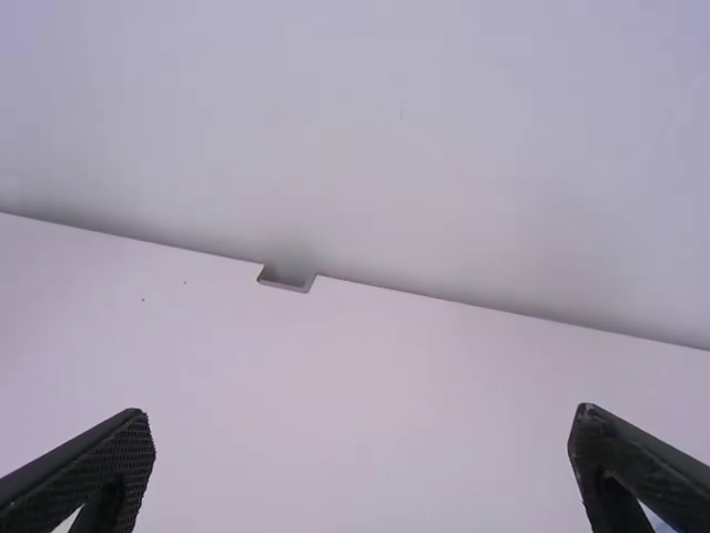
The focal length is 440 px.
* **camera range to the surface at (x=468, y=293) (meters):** 0.50
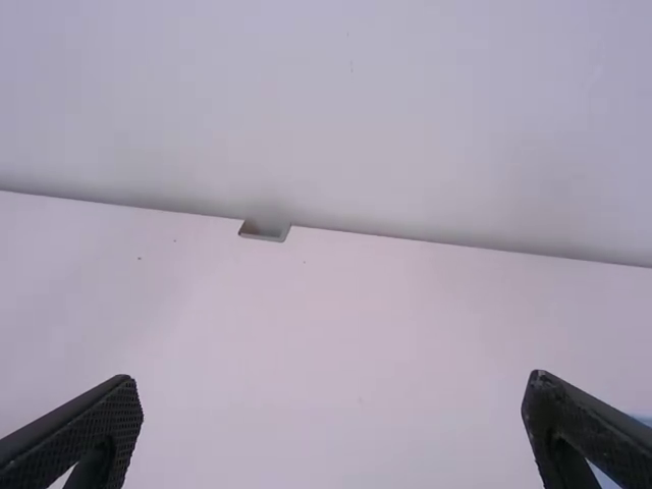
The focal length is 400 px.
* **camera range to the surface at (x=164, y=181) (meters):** 0.55
